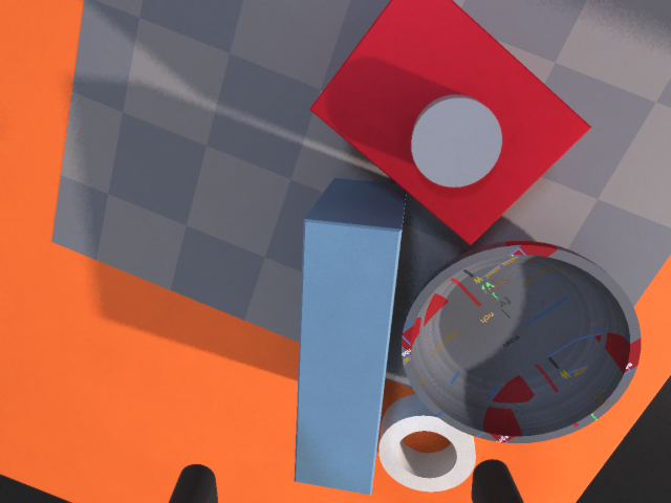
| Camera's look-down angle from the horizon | 67 degrees |
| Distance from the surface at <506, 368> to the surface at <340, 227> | 13.8 centimetres |
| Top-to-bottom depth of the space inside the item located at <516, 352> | 2.5 centimetres |
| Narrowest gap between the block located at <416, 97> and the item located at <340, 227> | 1.1 centimetres |
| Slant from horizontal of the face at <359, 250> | 0 degrees |
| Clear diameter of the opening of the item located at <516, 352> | 9.5 centimetres |
